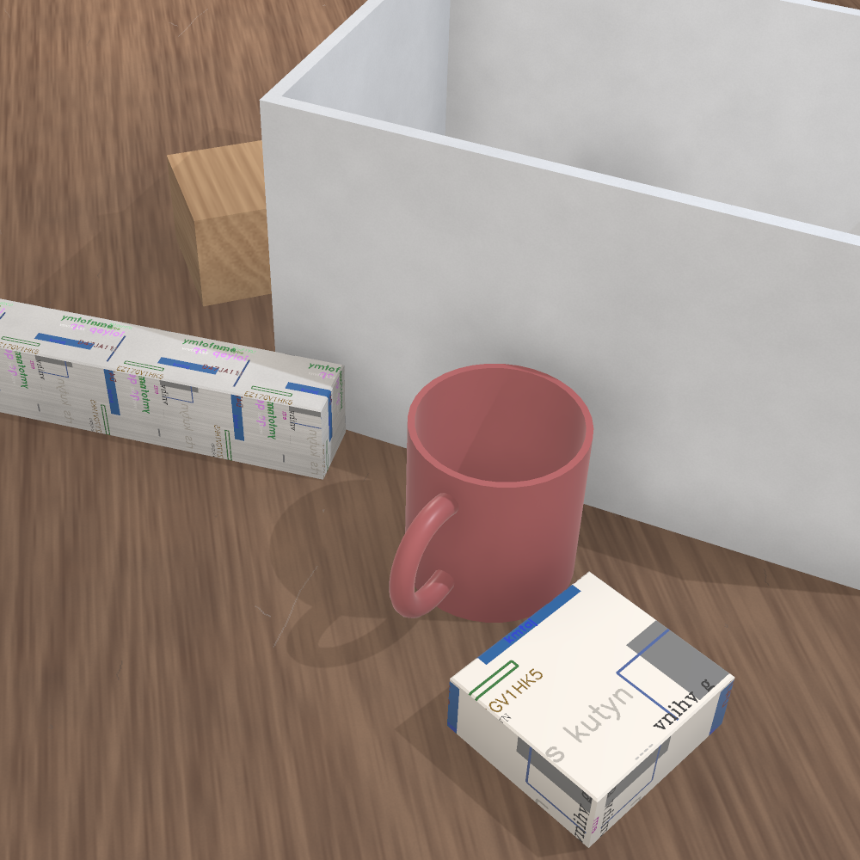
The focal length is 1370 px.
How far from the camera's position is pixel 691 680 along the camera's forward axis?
523 millimetres

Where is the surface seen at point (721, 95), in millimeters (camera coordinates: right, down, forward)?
(148, -170, 694)

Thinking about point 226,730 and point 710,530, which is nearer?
point 226,730

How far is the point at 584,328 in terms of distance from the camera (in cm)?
57.4

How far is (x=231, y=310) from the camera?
74.0 centimetres

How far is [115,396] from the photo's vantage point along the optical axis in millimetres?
644

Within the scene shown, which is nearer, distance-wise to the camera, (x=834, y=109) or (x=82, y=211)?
(x=834, y=109)

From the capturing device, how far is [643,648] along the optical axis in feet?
1.753

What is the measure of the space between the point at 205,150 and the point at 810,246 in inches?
14.72

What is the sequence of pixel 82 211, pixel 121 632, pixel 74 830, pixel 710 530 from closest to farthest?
pixel 74 830, pixel 121 632, pixel 710 530, pixel 82 211

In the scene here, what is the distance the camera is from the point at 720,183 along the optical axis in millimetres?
726

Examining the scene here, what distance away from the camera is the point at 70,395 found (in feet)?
2.138

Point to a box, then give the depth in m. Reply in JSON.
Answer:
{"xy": [588, 705], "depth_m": 0.513}

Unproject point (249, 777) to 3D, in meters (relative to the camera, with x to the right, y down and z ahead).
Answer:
(-0.069, 0.133, 0.523)

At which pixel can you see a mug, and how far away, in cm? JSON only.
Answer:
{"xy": [488, 523], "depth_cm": 54.3}

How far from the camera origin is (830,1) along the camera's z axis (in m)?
1.049

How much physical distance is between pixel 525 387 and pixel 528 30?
230mm

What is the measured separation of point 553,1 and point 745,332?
247mm
